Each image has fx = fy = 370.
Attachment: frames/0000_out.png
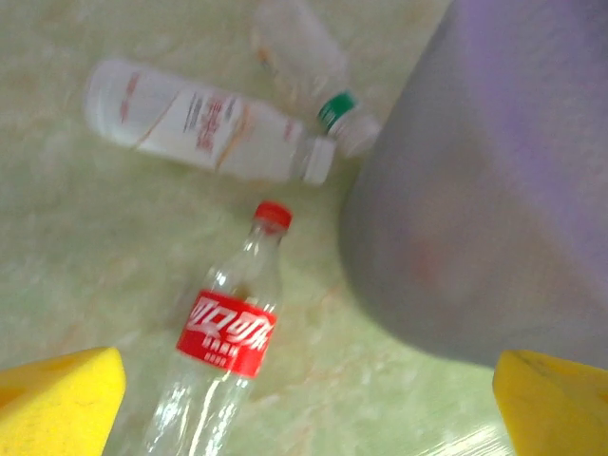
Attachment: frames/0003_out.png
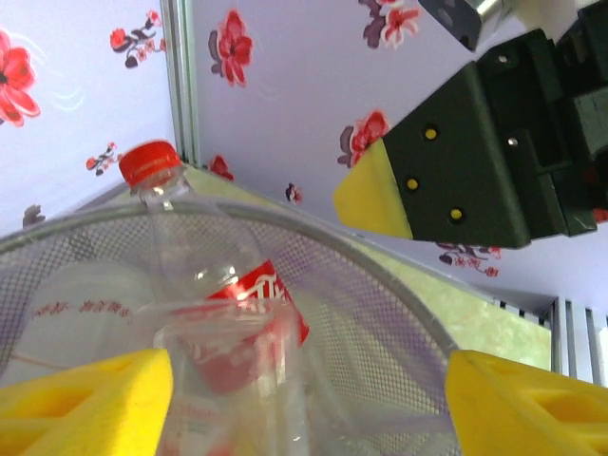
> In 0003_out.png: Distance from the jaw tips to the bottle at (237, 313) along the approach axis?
About 64 mm.
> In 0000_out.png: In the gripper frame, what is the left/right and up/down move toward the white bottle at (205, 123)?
Left 81 mm; up 3 mm.
